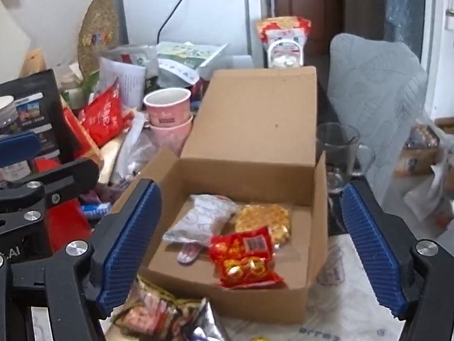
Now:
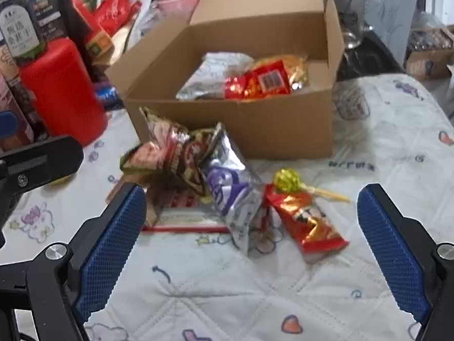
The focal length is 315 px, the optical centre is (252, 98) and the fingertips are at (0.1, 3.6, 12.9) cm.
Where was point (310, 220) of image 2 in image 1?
out of view
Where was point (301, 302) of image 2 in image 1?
out of view
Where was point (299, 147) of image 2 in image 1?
[275, 316]
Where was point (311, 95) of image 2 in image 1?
[291, 291]
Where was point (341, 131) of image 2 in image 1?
[315, 297]
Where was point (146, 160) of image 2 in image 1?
[137, 325]
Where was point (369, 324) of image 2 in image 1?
out of view
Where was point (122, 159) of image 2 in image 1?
[115, 316]
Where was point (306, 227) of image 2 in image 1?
out of view
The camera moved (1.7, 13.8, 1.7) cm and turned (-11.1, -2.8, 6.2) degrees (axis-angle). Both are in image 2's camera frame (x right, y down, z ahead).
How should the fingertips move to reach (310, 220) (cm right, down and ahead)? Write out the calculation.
In image 1: out of view, so can't triangulate
Estimated depth ≈ 23.8 cm
Right of the camera ≈ 4.7 cm
Down from the camera ≈ 9.8 cm
From the fingertips = (right, down, depth) − fingertips = (4.7, 9.8, 23.8) − (0.1, 3.6, 12.9) = (4.6, 6.2, 10.9) cm
Between the fingers? no
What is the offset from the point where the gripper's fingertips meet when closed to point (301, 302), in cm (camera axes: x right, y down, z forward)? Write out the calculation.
In image 1: out of view, so can't triangulate
Estimated depth ≈ 20.1 cm
Right of the camera ≈ 3.8 cm
Down from the camera ≈ 15.4 cm
From the fingertips = (right, down, depth) − fingertips = (3.8, 15.4, 20.1) − (0.1, 3.6, 12.9) = (3.7, 11.8, 7.2) cm
Between the fingers? no
